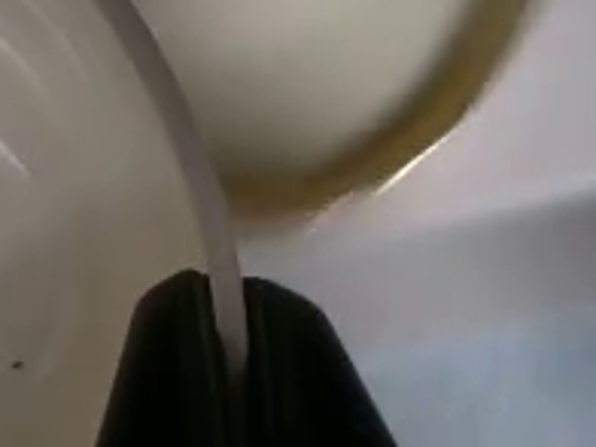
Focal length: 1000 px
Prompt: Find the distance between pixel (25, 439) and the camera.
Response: 171 millimeters

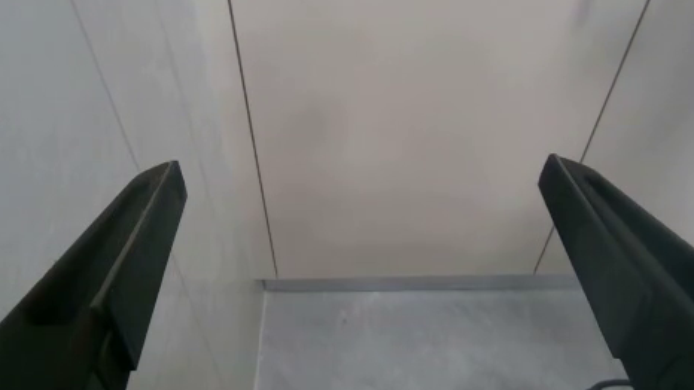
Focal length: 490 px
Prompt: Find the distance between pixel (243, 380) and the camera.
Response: 636 millimeters

